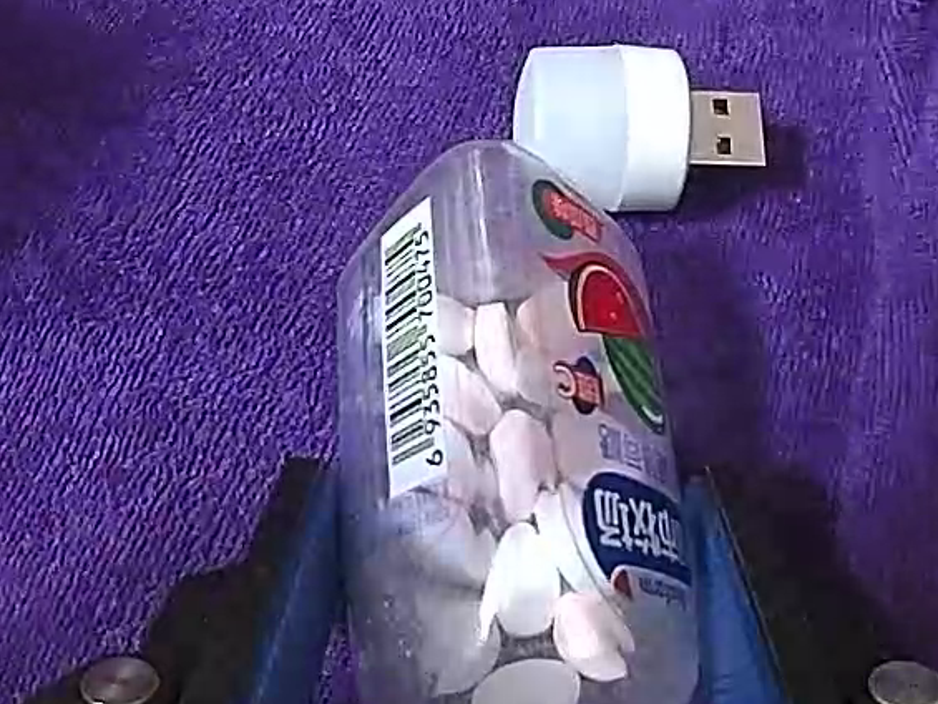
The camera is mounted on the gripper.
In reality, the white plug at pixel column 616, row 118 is 2 cm wide.
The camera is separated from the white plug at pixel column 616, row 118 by 13 cm.
